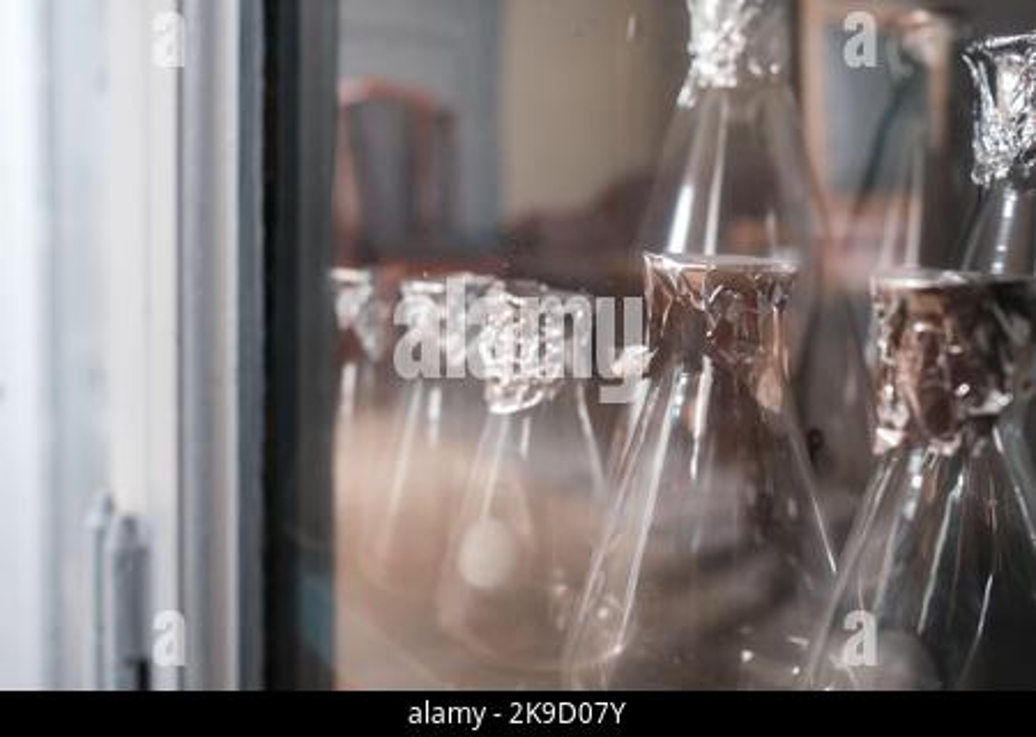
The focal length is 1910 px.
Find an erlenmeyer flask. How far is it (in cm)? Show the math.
Pixel: (710, 496)
Edge pixels: (687, 685), (733, 256)
Span in pixels = sqrt((733 - 687)**2 + (685 - 256)**2) = 431 px
True span ~ 14.5 cm
Distance from the camera = focal length * true span / span in pixels = 1910 * 14.5 / 431 = 64.3 cm
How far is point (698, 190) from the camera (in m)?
0.72
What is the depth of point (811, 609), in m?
0.64
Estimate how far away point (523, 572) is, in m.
0.75
